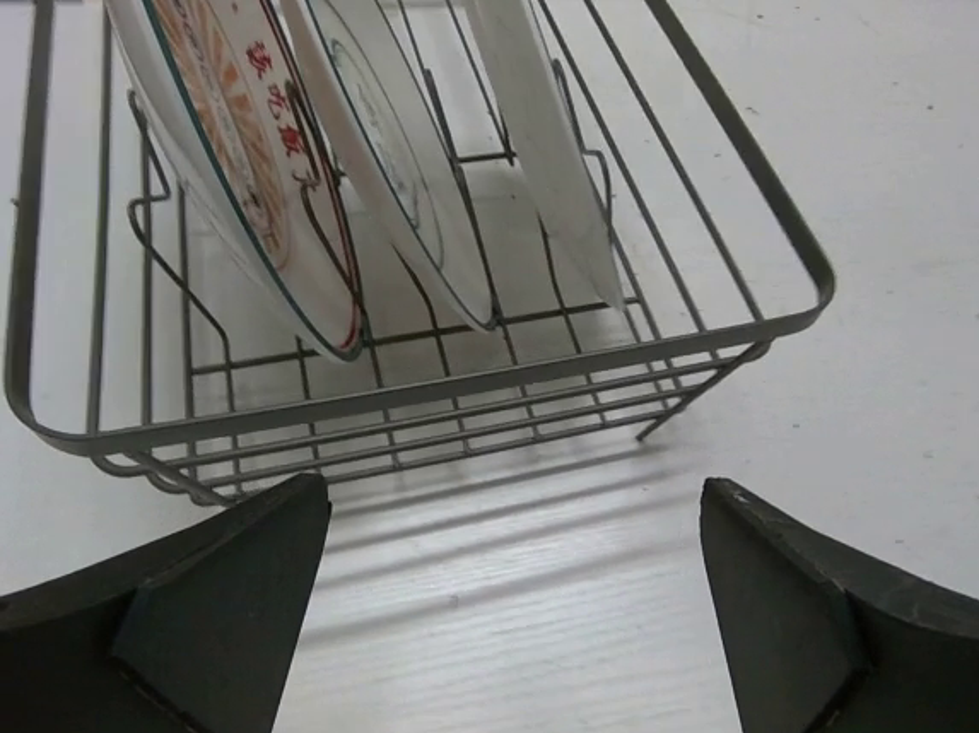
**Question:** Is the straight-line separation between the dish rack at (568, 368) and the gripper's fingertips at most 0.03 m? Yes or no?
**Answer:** No.

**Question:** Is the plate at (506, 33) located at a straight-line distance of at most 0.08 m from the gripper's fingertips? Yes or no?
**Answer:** No.

